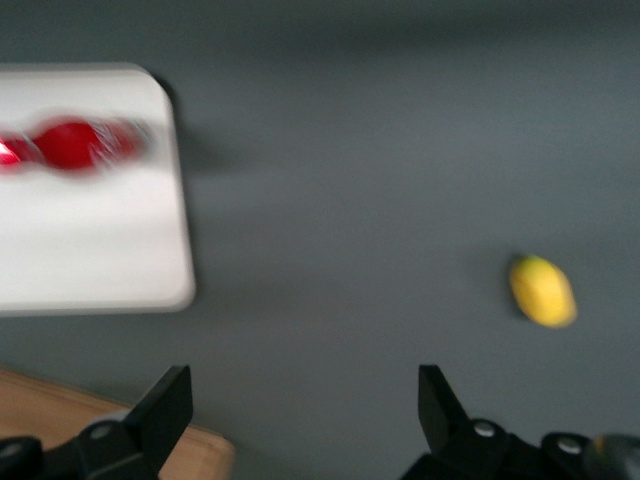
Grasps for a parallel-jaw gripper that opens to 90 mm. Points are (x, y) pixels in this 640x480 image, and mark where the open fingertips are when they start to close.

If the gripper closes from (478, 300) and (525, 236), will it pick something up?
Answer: No

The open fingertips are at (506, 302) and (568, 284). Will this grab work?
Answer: Yes

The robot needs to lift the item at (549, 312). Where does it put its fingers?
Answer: [[506, 296], [567, 284]]

